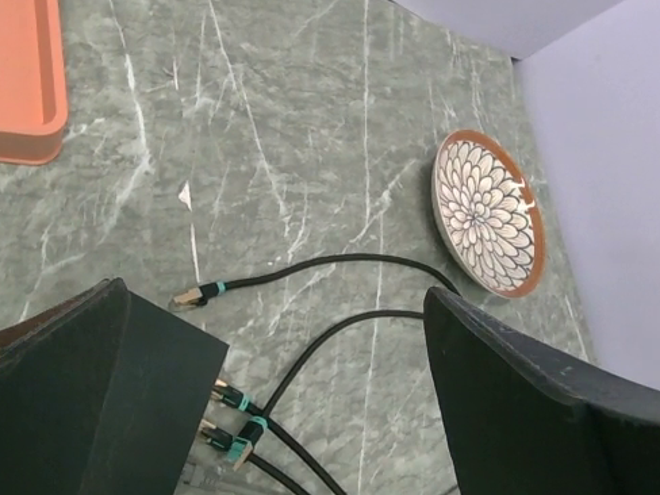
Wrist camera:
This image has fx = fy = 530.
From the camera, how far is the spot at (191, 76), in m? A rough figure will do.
About 0.45 m.
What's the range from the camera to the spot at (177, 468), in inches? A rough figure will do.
About 13 in.
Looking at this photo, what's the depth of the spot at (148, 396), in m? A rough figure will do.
About 0.33 m.
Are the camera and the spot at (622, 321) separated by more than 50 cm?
Yep.
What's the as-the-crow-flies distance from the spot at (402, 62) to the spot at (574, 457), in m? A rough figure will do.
About 0.64 m.
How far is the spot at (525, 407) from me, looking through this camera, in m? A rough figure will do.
About 0.09 m.
